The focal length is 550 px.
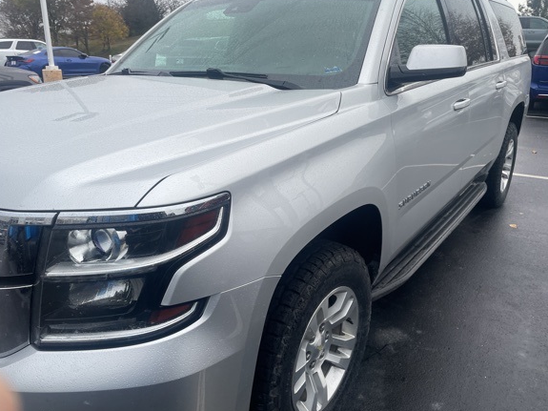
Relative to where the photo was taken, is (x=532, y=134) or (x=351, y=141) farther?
(x=532, y=134)

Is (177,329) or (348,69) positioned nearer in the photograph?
(177,329)

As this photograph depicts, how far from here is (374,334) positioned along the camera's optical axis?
124 inches

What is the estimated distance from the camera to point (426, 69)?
2.52 metres

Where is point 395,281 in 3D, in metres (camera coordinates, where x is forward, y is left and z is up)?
(2.78, -0.61, -0.38)

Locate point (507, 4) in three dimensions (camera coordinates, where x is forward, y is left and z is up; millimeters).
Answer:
(5234, -2214, 1907)

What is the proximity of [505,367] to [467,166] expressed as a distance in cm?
147

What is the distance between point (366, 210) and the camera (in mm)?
2405

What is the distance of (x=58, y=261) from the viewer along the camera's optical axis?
1442mm

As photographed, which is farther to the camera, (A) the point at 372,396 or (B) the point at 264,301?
(A) the point at 372,396

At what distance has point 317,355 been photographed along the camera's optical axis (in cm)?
218

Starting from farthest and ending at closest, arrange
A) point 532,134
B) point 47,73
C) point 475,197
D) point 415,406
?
point 47,73 > point 532,134 > point 475,197 > point 415,406

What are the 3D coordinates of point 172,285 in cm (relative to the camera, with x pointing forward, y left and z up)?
(147, 27, -21)

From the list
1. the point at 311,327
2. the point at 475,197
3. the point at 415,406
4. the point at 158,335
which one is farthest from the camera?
the point at 475,197

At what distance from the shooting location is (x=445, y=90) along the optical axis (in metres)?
3.14

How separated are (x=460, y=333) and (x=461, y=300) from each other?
0.42 metres

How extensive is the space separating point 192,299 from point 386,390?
4.97ft

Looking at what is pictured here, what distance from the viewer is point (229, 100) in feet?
7.48

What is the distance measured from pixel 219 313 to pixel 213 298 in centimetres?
5

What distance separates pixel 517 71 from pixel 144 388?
4615mm

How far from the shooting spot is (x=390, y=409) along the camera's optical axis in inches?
99.4

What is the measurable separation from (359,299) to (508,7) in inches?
161

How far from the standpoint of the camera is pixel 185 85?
8.65 ft
